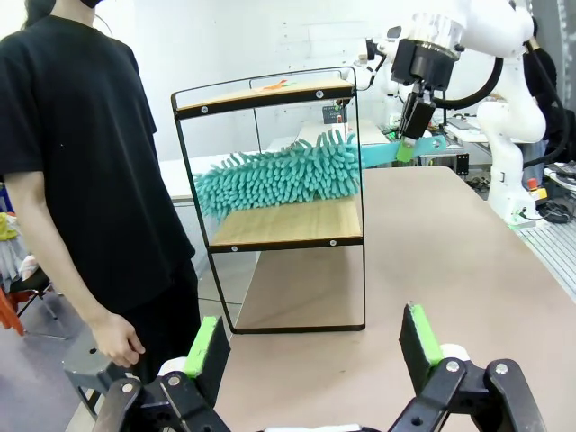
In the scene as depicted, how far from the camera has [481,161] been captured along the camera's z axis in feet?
11.234

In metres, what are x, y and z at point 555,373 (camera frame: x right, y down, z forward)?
(0.354, 0.193, 0.306)

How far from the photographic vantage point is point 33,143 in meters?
0.374

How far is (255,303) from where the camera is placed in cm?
55.1

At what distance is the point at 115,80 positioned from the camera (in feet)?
1.760

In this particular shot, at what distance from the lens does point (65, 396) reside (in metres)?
1.220

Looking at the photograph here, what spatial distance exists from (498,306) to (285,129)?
3265mm

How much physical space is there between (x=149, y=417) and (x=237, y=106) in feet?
1.047

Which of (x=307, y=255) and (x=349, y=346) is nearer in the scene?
(x=349, y=346)

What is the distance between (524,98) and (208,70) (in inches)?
107.92

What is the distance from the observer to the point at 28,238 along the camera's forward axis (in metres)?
0.399

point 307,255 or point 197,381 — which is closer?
point 197,381

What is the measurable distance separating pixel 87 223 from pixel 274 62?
3.163m

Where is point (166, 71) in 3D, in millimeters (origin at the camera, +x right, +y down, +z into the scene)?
(-927, -1162, 2035)

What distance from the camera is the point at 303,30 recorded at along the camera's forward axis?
293.4 cm

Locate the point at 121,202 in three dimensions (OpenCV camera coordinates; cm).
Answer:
(-32.5, -5.4, 55.1)

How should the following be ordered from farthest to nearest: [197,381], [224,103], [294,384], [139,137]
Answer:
1. [139,137]
2. [294,384]
3. [224,103]
4. [197,381]

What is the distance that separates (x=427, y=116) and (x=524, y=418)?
1.306ft

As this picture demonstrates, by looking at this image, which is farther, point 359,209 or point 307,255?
point 307,255

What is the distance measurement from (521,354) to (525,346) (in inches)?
0.70

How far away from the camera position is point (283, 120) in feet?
11.130

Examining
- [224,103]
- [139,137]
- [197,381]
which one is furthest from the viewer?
[139,137]

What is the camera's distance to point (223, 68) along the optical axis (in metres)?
3.123
